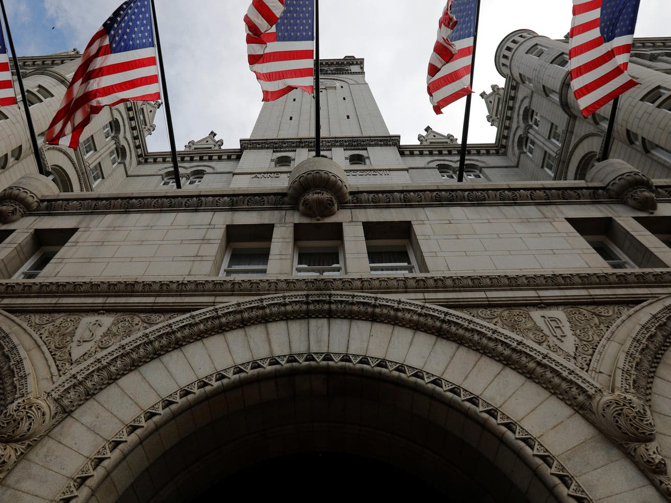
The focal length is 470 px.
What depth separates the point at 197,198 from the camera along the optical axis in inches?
494

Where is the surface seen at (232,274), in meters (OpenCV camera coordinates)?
(-2.51, 0.56, 11.25)

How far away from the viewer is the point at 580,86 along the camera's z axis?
13.6 m

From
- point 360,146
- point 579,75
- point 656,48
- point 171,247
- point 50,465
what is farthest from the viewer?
point 656,48

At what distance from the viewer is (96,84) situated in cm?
1177

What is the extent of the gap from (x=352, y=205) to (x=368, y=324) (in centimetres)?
457

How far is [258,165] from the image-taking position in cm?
2671

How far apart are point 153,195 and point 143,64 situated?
3.57 m

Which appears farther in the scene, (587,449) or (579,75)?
(579,75)

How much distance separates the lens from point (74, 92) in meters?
11.9

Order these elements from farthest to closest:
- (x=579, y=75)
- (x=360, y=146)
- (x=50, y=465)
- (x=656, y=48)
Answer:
(x=656, y=48)
(x=360, y=146)
(x=579, y=75)
(x=50, y=465)

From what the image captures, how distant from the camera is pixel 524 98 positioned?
34.1 meters

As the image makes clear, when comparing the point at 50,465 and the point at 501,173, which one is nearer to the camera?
the point at 50,465

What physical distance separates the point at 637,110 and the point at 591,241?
1204 cm

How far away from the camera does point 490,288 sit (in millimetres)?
9373

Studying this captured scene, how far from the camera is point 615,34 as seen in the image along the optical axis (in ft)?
44.4

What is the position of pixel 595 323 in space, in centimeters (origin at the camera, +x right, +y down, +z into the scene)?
(472, 131, 881)

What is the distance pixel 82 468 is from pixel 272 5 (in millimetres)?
11802

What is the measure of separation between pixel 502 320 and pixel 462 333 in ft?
3.35

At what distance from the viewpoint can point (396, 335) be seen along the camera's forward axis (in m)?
8.39

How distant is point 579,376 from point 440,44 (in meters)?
10.2

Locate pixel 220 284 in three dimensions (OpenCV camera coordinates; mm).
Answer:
(-2331, 665, 9369)

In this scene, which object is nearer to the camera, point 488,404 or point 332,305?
point 488,404
